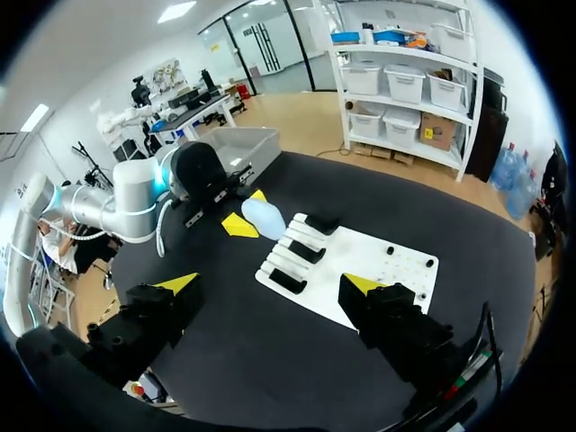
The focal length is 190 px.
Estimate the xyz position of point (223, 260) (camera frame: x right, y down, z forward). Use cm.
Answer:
(-10.9, 10.4, 37.1)

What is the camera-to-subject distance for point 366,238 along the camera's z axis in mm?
307

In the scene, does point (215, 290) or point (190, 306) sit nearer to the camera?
point (190, 306)

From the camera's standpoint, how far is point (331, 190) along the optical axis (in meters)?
0.414

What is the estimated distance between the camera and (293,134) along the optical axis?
84.67 inches

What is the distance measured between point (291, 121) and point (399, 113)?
151.7cm

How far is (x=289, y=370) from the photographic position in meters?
0.206

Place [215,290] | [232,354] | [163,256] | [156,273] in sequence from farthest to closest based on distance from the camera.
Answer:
1. [163,256]
2. [156,273]
3. [215,290]
4. [232,354]

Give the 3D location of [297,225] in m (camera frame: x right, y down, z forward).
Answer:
(0.040, 0.030, 0.369)

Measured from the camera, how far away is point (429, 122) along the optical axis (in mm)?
1038

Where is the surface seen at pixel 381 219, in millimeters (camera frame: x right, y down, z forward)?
(201, 18, 329)

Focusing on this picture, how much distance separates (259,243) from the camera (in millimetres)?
376

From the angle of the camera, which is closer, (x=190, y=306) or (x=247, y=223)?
(x=190, y=306)

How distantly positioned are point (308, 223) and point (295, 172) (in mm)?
194

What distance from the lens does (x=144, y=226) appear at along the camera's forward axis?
1.076 feet

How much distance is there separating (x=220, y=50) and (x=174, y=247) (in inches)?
190.09

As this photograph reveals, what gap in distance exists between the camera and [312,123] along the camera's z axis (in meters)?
2.217

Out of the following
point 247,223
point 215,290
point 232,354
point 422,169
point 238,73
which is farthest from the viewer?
point 238,73

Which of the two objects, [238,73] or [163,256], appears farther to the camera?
[238,73]

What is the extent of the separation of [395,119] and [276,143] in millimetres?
1261

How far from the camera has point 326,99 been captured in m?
2.676

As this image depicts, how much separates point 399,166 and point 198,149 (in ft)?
5.375

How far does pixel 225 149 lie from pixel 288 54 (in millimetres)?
3437
